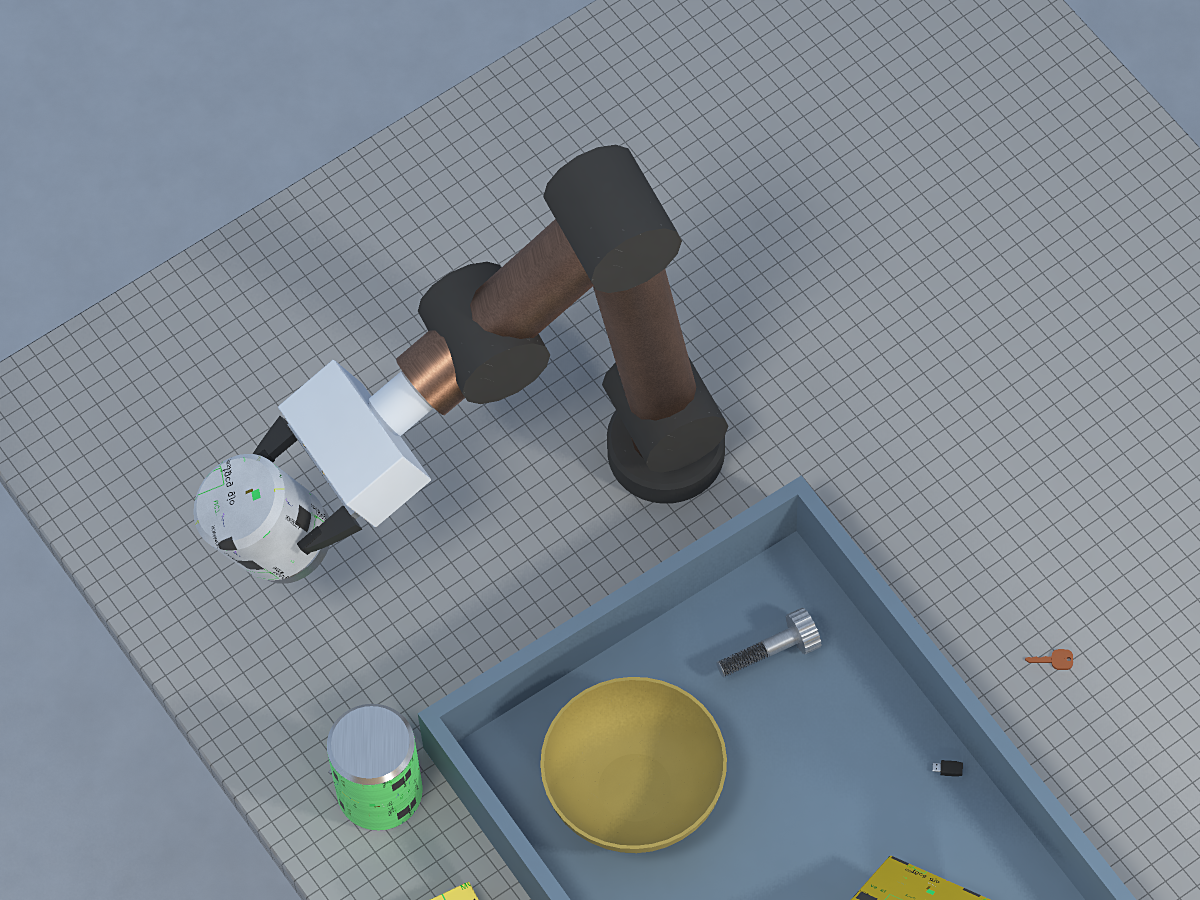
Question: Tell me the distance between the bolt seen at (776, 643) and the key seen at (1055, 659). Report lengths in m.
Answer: 0.25 m.

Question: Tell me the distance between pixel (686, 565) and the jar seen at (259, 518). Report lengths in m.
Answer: 0.40 m.

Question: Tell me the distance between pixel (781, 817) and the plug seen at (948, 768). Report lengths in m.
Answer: 0.15 m.

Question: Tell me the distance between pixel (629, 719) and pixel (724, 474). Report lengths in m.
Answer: 0.26 m.

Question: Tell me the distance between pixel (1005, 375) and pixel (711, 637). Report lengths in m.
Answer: 0.37 m.

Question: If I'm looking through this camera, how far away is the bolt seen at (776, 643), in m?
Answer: 3.53 m.

